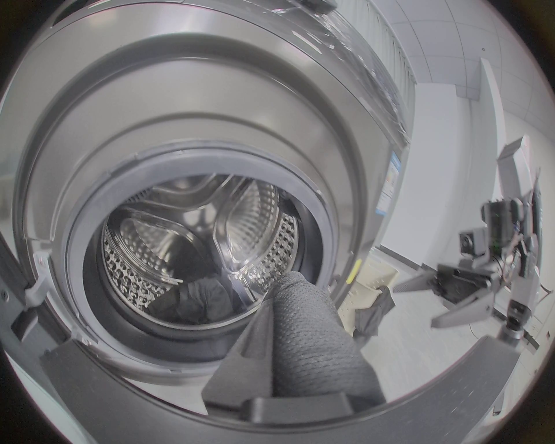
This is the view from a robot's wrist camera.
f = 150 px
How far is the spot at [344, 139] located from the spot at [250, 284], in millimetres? 475 millimetres
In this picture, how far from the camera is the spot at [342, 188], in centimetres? 17.2 centimetres
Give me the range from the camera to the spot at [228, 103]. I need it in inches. 3.3 inches
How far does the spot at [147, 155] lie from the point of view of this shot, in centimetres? 6.8 centimetres
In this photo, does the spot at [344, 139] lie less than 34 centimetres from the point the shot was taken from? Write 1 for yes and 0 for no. 1
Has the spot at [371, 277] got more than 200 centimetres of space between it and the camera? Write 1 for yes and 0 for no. 0
